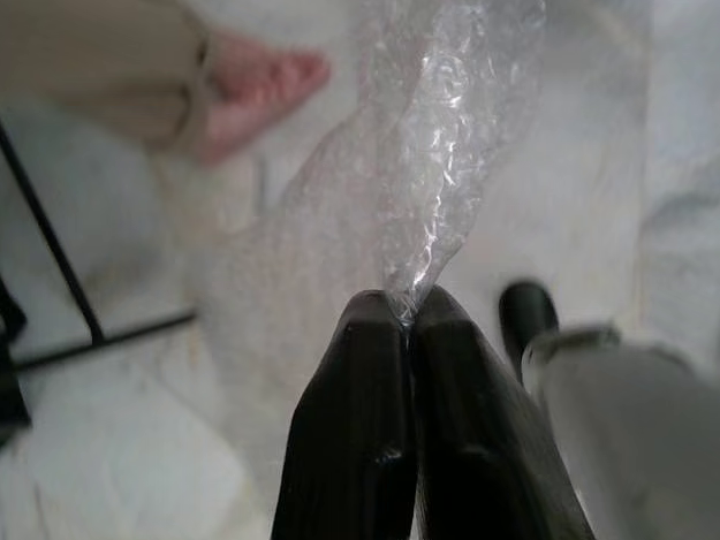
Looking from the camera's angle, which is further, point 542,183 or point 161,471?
point 161,471

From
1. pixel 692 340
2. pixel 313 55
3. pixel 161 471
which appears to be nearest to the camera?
pixel 692 340

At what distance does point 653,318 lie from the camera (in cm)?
60.5

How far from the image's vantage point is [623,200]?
61.4 cm

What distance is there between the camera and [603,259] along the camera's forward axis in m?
0.618

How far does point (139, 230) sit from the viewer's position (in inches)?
33.08

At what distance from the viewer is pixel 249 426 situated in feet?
2.537

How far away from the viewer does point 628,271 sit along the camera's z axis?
24.09 inches

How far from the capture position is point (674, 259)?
601mm

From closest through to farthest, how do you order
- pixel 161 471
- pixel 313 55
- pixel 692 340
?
pixel 692 340, pixel 313 55, pixel 161 471

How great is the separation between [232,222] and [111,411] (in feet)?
1.394

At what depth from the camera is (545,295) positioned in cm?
62.3

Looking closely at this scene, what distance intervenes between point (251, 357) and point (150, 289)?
0.232m

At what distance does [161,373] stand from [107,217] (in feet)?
0.991

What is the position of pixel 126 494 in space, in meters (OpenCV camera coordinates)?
(-0.427, 0.410, 0.858)

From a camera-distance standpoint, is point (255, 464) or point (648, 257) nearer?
point (648, 257)

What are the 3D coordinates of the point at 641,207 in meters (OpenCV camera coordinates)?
(0.366, -0.081, 0.610)

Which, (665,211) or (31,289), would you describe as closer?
(665,211)

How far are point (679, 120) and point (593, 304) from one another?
0.261 metres

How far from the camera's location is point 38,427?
890 millimetres

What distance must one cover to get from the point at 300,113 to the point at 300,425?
702 mm

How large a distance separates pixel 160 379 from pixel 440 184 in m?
0.847

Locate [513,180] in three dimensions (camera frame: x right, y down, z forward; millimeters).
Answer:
(209, -122, 642)
